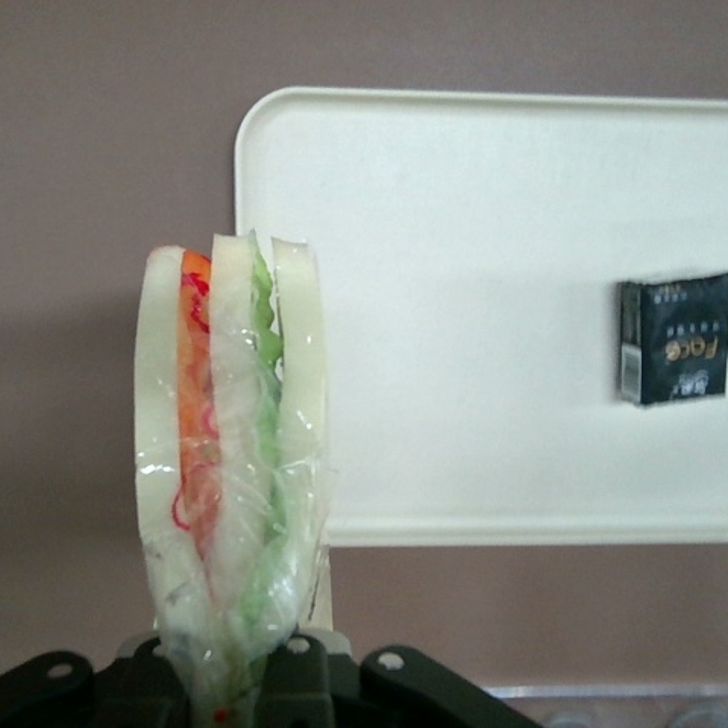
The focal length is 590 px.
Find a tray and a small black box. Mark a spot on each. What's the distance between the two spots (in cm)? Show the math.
Tray: at (476, 223), depth ≈ 33.7 cm
Small black box: at (672, 319), depth ≈ 33.0 cm
Gap in the image plane ≈ 12.2 cm
Depth gap = 33.7 − 33.0 = 0.7 cm
Total distance = √(gap in the image plane² + depth gap²) = √(12.2² + 0.7²) = 12.2 cm
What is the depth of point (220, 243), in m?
0.177
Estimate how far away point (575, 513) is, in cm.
38.5
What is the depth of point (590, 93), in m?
0.324
